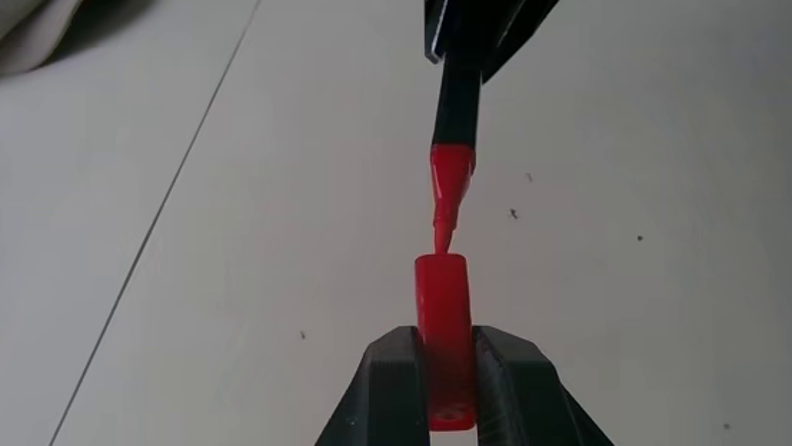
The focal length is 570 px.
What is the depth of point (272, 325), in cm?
22.0
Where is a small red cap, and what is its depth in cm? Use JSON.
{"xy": [443, 312], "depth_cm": 9.9}
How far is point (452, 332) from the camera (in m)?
0.097
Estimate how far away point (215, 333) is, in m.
0.224
